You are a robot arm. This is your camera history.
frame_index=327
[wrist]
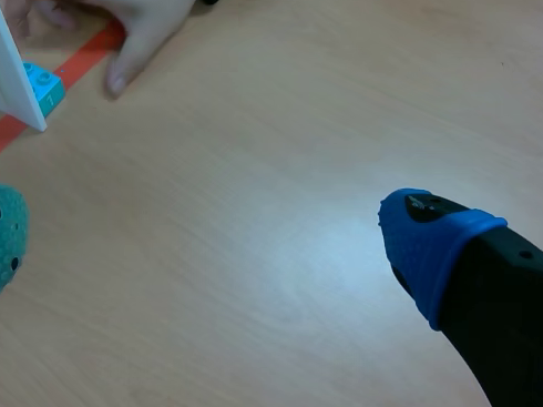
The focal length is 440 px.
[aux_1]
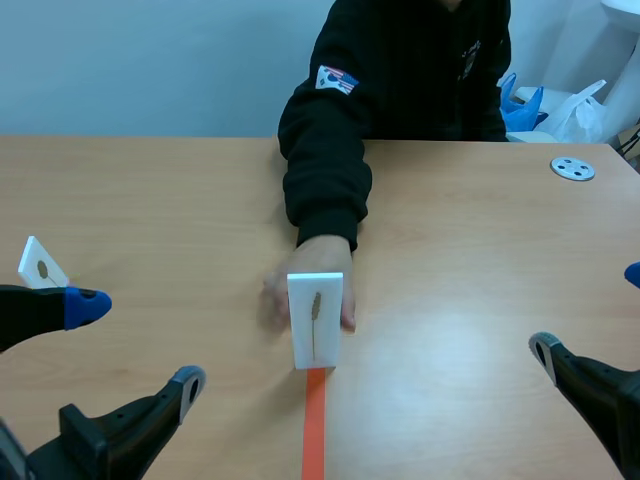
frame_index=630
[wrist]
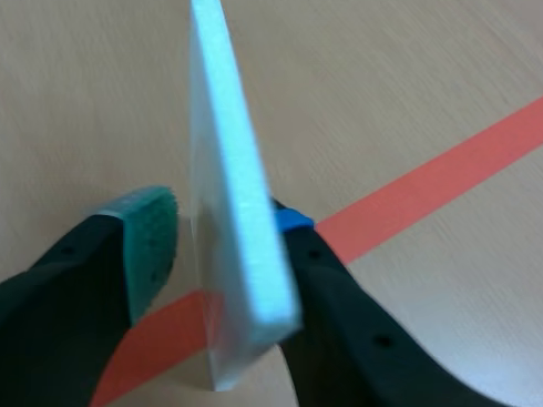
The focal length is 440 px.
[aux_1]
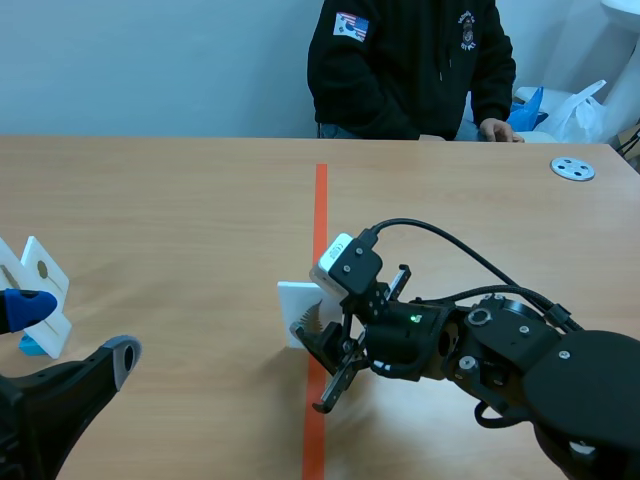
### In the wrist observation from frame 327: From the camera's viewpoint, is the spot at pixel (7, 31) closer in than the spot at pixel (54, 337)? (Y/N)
Y.

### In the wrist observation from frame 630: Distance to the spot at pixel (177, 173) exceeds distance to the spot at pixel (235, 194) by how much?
Around 11.5 centimetres.

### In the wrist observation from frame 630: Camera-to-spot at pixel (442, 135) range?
Around 21.2 centimetres.

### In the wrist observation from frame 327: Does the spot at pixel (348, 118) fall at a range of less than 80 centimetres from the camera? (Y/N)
Y.

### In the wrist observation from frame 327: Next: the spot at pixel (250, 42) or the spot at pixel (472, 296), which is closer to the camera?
The spot at pixel (472, 296).

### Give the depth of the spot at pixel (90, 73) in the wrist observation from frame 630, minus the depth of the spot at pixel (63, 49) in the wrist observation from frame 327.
-14.6 centimetres.

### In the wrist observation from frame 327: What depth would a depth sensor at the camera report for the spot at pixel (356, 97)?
Around 38.7 centimetres.

